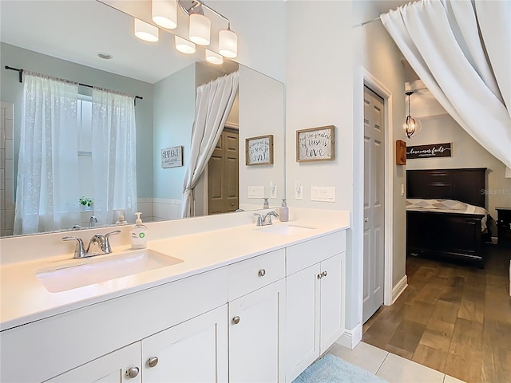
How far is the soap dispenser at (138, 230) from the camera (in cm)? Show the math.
Endpoints: (138, 212), (138, 249)
True size ≈ 18.4 cm
Size in the image = 249 - 212 = 37 px
Focal length ≈ 270 px
Depth = focal length · true size / size in the image = 270 · 18.4 / 37 = 134.3 cm
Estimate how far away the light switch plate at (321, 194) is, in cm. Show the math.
Endpoints: (310, 193), (335, 194)
True size ≈ 19.9 cm
Size in the image = √((335 - 310)² + (194 - 193)²) = 25 px
Depth = focal length · true size / size in the image = 270 · 19.9 / 25 = 214.9 cm
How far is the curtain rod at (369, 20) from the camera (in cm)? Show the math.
Endpoints: (360, 24), (380, 17)
True size ≈ 16.2 cm
Size in the image = √((380 - 360)² + (24 - 17)²) = 21 px
Depth = focal length · true size / size in the image = 270 · 16.2 / 21 = 208.3 cm
